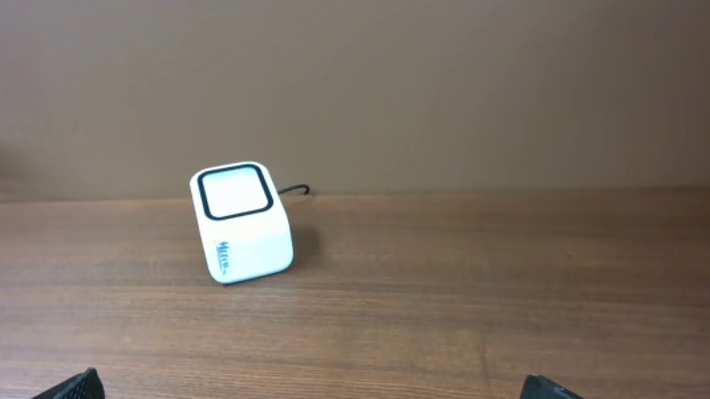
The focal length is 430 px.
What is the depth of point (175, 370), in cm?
34.3
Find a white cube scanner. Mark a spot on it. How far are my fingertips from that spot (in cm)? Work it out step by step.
Where the fingertips would meet: at (309, 395), depth ≈ 9.5 cm
White cube scanner: at (242, 219), depth ≈ 43.2 cm
Ahead = object depth - fingertip depth = 43.2 - 9.5 = 33.7 cm
Right of the fingertips ≈ -6.8 cm
Down from the fingertips ≈ -5.3 cm
Distance = sqrt(ahead^2 + right^2 + down^2) = sqrt(33.7^2 + (-6.8)^2 + (-5.3)^2) = 34.8 cm
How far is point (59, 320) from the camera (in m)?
0.415
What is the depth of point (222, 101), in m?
0.582
